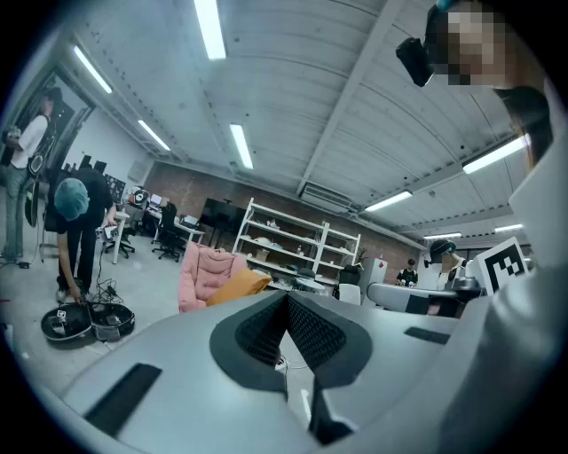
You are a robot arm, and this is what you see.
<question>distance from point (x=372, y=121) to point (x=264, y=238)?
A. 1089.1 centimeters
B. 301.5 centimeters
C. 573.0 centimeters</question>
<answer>B. 301.5 centimeters</answer>
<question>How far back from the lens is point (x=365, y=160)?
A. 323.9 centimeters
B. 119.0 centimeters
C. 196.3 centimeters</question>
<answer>C. 196.3 centimeters</answer>
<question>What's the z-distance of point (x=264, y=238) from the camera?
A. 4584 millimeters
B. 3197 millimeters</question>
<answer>B. 3197 millimeters</answer>
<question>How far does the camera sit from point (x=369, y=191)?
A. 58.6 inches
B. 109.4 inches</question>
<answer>B. 109.4 inches</answer>
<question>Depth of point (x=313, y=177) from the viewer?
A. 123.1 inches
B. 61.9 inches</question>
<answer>A. 123.1 inches</answer>
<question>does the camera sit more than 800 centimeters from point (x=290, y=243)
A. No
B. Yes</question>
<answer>A. No</answer>
